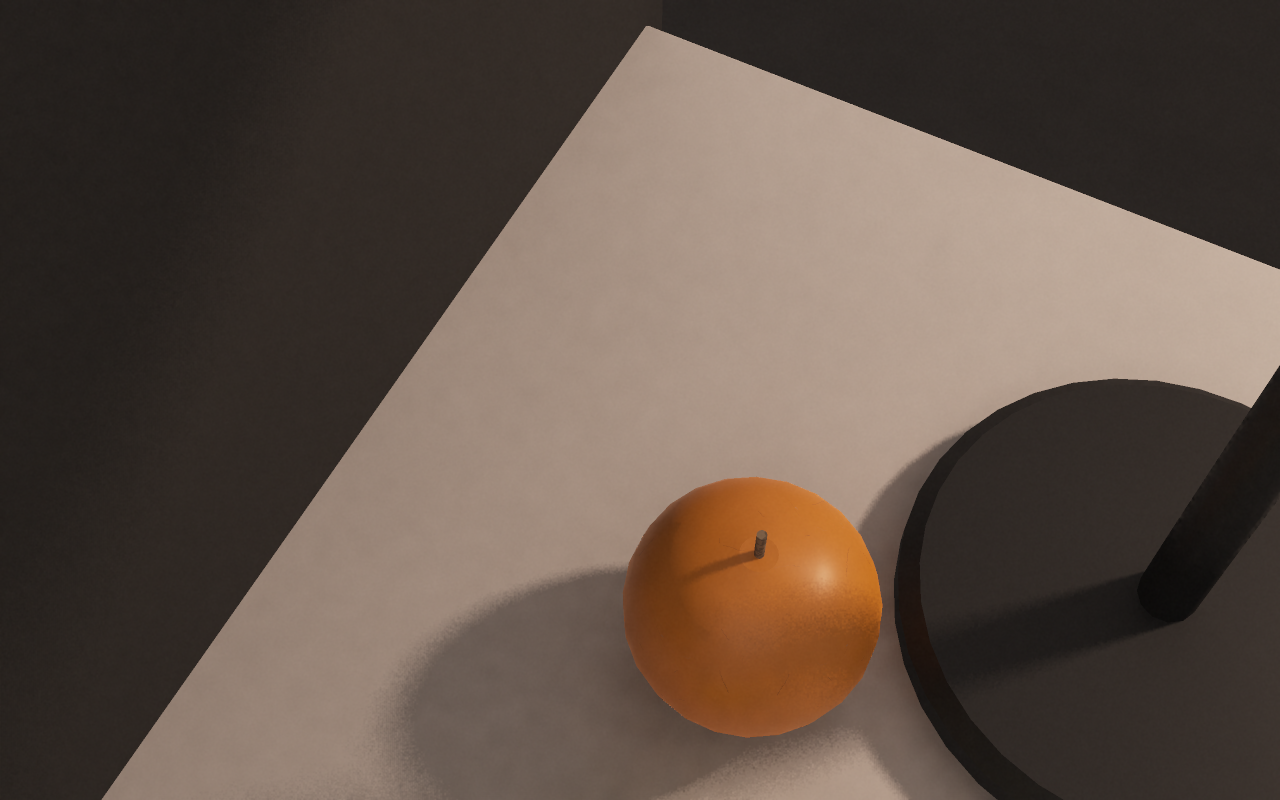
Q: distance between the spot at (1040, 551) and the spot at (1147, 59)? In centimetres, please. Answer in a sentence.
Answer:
The distance of the spot at (1040, 551) from the spot at (1147, 59) is about 120.5 centimeters.
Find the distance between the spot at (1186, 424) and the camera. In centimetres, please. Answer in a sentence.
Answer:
The spot at (1186, 424) sits 44.7 centimeters from the camera.
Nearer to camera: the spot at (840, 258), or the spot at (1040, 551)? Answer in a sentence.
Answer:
Of the spot at (1040, 551) and the spot at (840, 258), the one nearer the lens is the spot at (1040, 551).
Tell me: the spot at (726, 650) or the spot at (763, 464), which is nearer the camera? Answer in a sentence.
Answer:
The nearer to the camera, of the spot at (726, 650) and the spot at (763, 464), is the spot at (726, 650).
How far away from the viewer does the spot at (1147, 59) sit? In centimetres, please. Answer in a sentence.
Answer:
Looking through the camera, the spot at (1147, 59) is about 151.5 centimeters away.
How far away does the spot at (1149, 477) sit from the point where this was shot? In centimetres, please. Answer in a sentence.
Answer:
The depth of the spot at (1149, 477) is 43.8 centimeters.
